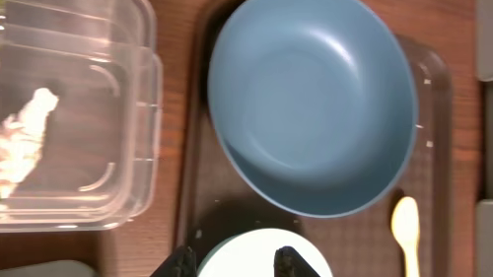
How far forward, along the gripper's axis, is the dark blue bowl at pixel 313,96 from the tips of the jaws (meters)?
Around 0.246 meters to go.

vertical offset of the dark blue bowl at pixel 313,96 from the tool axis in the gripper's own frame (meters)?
It's 0.022 meters down in the gripper's frame.

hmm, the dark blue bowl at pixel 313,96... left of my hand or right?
From what I can see, right.

